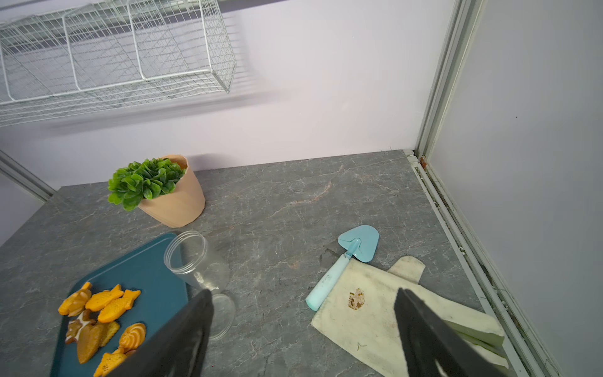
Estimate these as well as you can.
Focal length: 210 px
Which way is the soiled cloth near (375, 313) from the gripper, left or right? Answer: Right
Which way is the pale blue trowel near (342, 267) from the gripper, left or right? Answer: Right
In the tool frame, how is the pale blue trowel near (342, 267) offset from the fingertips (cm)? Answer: 7.1 centimetres right, 21.5 centimetres down and 22.2 centimetres forward
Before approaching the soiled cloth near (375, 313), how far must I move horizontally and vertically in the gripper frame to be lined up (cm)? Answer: 11.7 centimetres right and 24.6 centimetres down
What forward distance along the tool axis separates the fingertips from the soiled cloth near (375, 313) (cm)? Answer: About 16.0 centimetres
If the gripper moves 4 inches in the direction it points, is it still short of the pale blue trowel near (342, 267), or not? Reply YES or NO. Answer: YES
